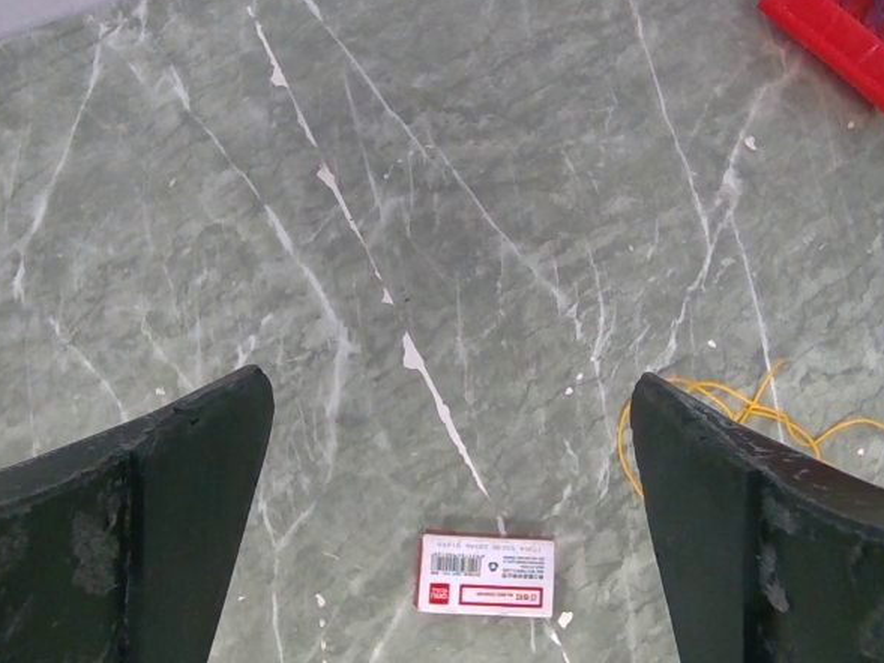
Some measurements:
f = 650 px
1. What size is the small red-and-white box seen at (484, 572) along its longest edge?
69 millimetres.
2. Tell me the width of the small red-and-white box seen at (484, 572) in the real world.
38 millimetres.
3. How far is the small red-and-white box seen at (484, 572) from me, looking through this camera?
329 millimetres.
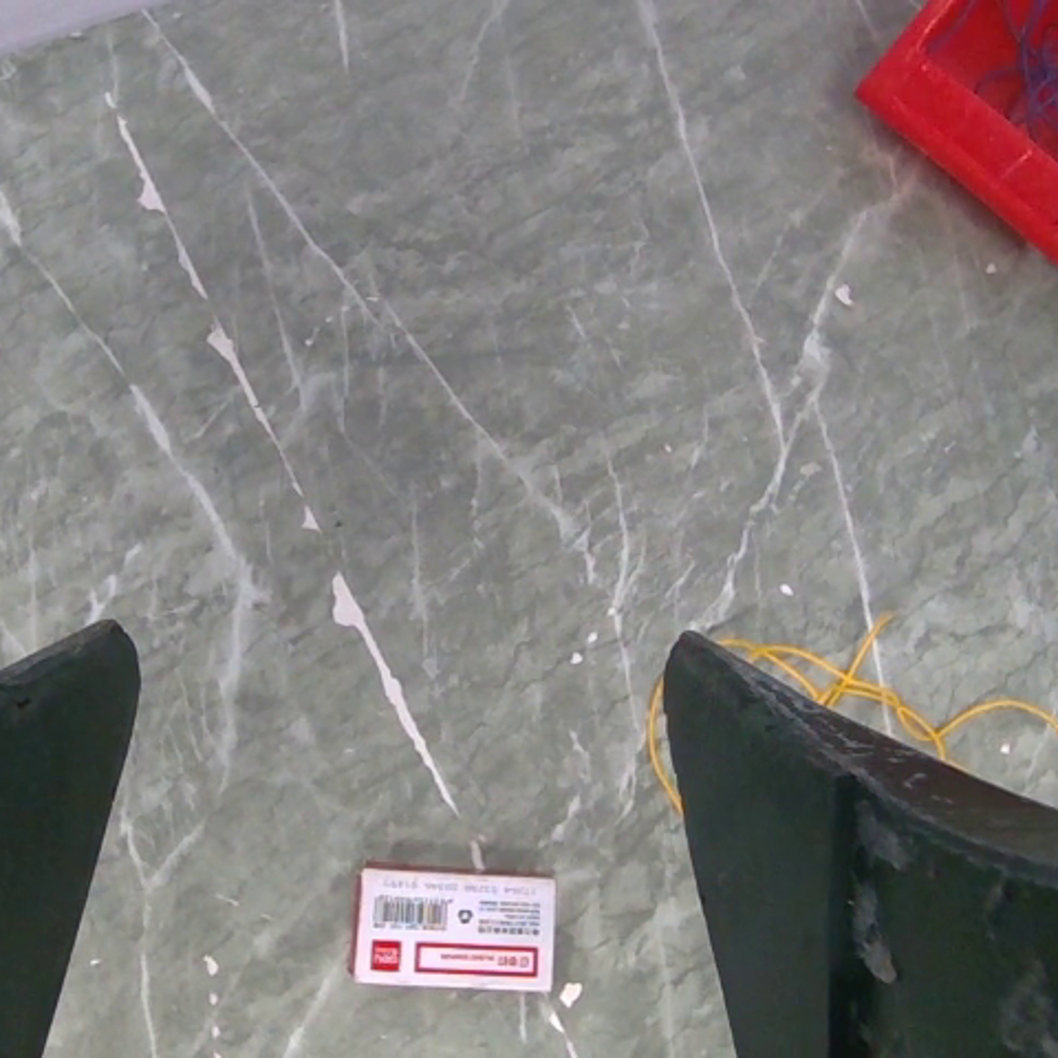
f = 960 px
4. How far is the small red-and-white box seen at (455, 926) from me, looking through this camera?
329 millimetres.
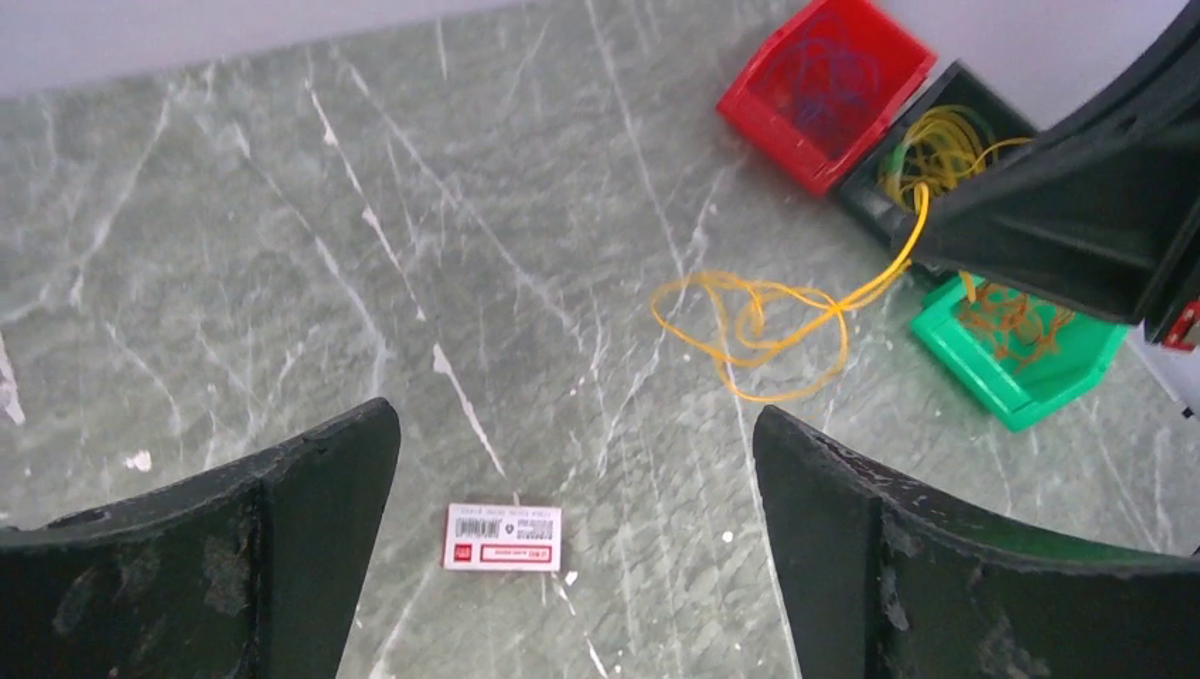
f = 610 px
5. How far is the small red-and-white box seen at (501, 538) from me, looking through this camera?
366 millimetres.
